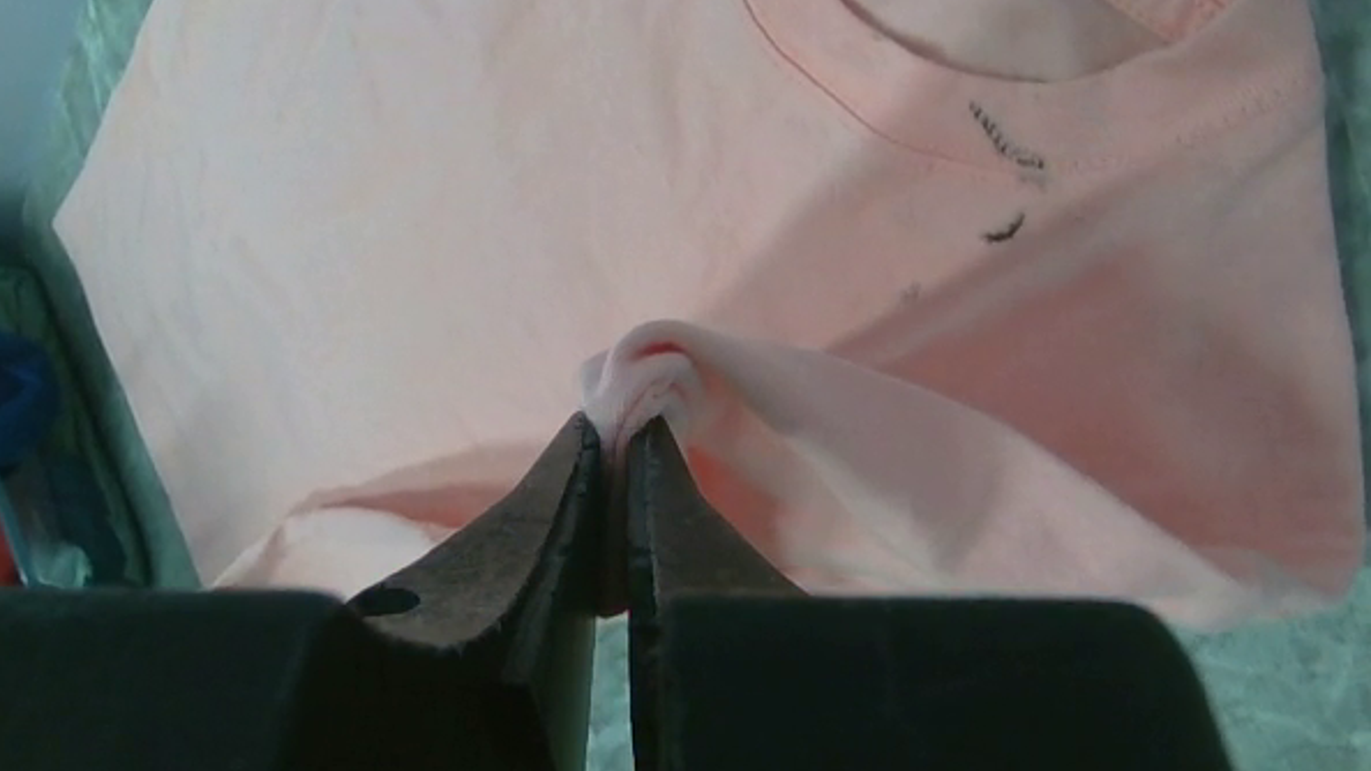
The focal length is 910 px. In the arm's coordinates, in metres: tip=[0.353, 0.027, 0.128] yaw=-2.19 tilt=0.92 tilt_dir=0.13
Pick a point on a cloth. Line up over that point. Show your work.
Cloth: at (522, 68)
Going straight down, the gripper lands at: (776, 373)
Gap right in the picture ≈ -0.152 m
Gap up in the picture ≈ 0.062 m
Picture right, in the arm's axes = (cos(yaw), sin(yaw)) = (cos(-2.19), sin(-2.19)) = (-0.580, -0.814)
Picture up, in the arm's axes = (-sin(yaw), cos(yaw)) = (0.814, -0.580)
Move = gap right · picture right + gap up · picture up = -0.152 · (-0.580, -0.814) + 0.062 · (0.814, -0.580) = (0.139, 0.088) m
Target = tip + move = (0.353, 0.027) + (0.139, 0.088) = (0.492, 0.115) m
Length of the move = √(0.139² + 0.088²) = 0.165 m
Lined up before moving (within 0.02 m)? 0.165 ≥ 0.02, so no
